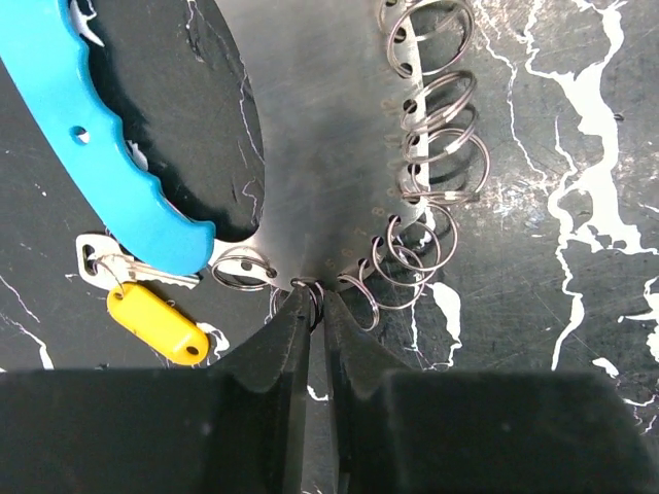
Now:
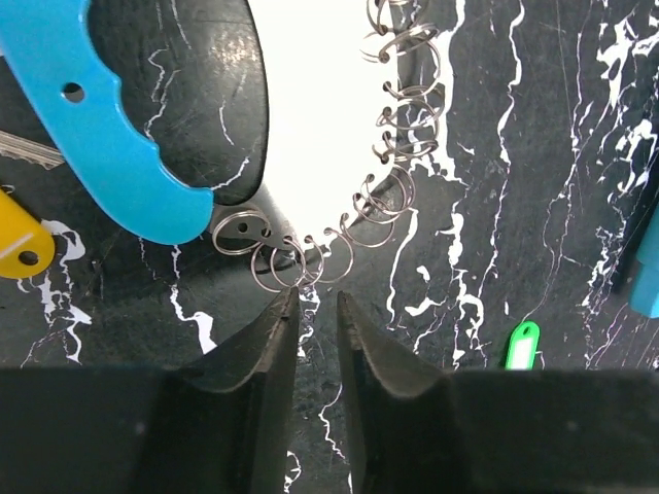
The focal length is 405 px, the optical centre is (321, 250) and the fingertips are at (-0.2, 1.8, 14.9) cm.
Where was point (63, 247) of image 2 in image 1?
[214, 341]
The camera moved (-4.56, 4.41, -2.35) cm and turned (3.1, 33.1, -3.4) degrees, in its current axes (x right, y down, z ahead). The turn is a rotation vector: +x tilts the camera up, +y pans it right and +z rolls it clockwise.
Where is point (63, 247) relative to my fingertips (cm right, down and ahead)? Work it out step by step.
Match in image 1: (214, 341)
Lens distortion: small
With the camera's turn undone = (214, 341) rotated by (-3.1, -33.1, 3.4) degrees = (-144, 393)
Shift in x = -144 − 63 = -207 px
Pixels from centre = -144 − 321 = -465 px
Depth = (focal length × move right − pixels from centre × move ahead) ÷ shift = (405 × (-4.56) − (-465) × (-2.35)) ÷ (-207) = (-1846.8 − 1092.75) ÷ (-207) = -2939.55 ÷ (-207) = 14.2 cm
Right of the camera ≈ -9.2 cm
Down from the camera ≈ -0.1 cm
Offset = (right, down, depth) − fingertips = (-9.2, -0.1, 14.2) − (-0.2, 1.8, 14.9) = (-9.0, -1.9, -0.7) cm
Between the fingers? no
